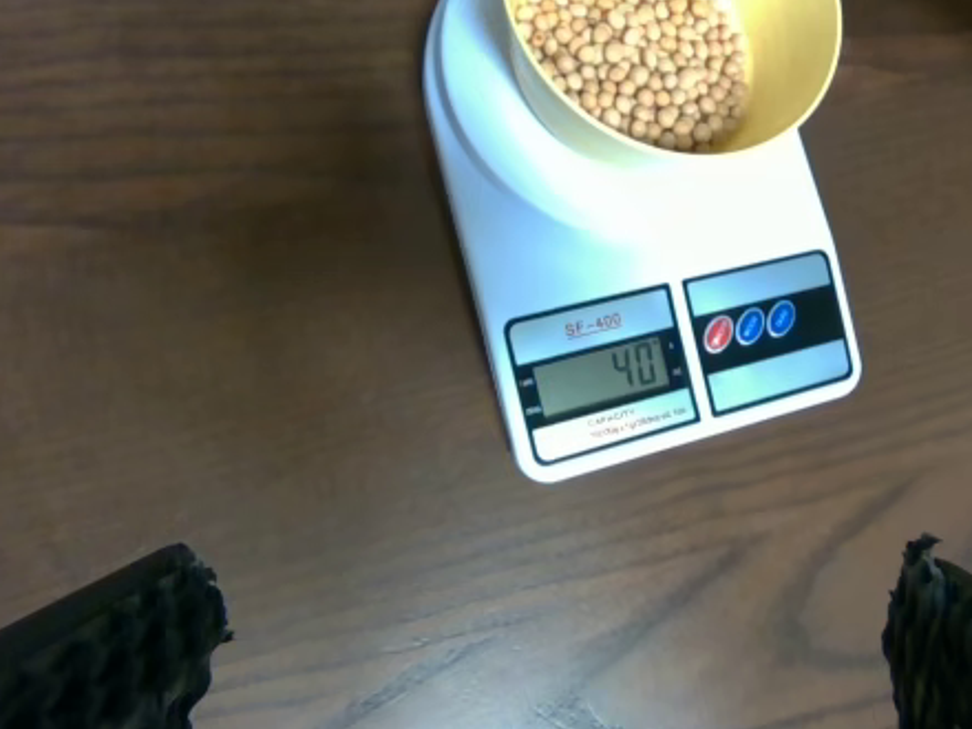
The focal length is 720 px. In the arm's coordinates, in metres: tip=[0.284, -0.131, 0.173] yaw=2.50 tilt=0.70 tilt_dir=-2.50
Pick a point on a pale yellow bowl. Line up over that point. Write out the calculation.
Pale yellow bowl: at (794, 82)
Going straight down, the gripper lands at: (443, 536)
Gap right in the picture ≈ 0.111 m
Gap up in the picture ≈ 0.159 m
Picture right, in the arm's axes = (cos(yaw), sin(yaw)) = (cos(2.50), sin(2.50)) = (-0.801, 0.598)
Picture up, in the arm's axes = (-sin(yaw), cos(yaw)) = (-0.598, -0.801)
Move = gap right × picture right + gap up × picture up = 0.111 × (-0.801, 0.598) + 0.159 × (-0.598, -0.801) = (-0.184, -0.061) m
New position = tip + move = (0.284, -0.131) + (-0.184, -0.061) = (0.100, -0.192) m
Distance to move = √((-0.184)² + (-0.061)²) = 0.194 m
Lined up to begin with (within 0.02 m)? 0.194 ≥ 0.02, so no
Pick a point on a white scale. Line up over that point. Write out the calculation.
White scale: at (599, 226)
Going straight down, the gripper lands at: (443, 536)
Gap right in the picture ≈ 0.051 m
Gap up in the picture ≈ 0.114 m
Picture right, in the arm's axes = (cos(yaw), sin(yaw)) = (cos(2.50), sin(2.50)) = (-0.801, 0.598)
Picture up, in the arm's axes = (-sin(yaw), cos(yaw)) = (-0.598, -0.801)
Move = gap right × picture right + gap up × picture up = 0.051 × (-0.801, 0.598) + 0.114 × (-0.598, -0.801) = (-0.109, -0.061) m
New position = tip + move = (0.284, -0.131) + (-0.109, -0.061) = (0.175, -0.192) m
Distance to move = √((-0.109)² + (-0.061)²) = 0.125 m
Lined up to begin with (within 0.02 m)? 0.125 ≥ 0.02, so no
